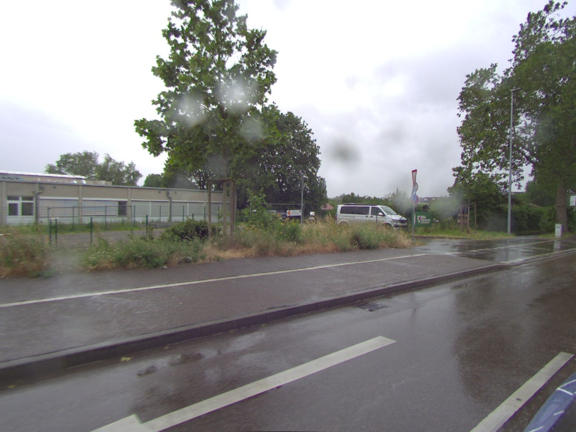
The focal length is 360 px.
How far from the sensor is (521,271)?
32.9 ft

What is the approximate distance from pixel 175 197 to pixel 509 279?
38687mm

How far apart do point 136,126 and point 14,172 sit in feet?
227

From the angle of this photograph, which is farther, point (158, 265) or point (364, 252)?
point (364, 252)

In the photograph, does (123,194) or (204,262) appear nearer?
(204,262)

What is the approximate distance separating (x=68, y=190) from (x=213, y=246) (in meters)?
31.6

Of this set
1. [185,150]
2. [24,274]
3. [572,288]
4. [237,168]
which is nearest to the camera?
[24,274]

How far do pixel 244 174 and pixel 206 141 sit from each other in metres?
43.9

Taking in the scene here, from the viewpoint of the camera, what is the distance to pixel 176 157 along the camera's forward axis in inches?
396

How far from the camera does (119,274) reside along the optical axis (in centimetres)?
691

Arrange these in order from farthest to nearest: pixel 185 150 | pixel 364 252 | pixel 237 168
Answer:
pixel 237 168 → pixel 364 252 → pixel 185 150

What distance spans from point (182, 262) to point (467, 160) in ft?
69.1

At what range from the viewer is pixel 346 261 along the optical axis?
946 cm

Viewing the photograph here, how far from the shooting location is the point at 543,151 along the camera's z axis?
106ft

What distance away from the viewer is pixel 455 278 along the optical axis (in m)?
8.69

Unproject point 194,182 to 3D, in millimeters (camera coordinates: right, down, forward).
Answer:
(-15682, -5445, 59404)

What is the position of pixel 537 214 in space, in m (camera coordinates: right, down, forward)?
(28.91, -0.20, 42.06)

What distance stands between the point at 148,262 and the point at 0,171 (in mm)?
71517

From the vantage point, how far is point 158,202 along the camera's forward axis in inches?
1609

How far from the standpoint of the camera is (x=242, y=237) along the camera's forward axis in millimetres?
10784

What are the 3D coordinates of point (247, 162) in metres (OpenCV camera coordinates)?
(-5.02, -6.40, 44.47)

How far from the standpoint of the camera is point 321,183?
49.0m

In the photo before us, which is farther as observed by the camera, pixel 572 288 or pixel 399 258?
pixel 399 258
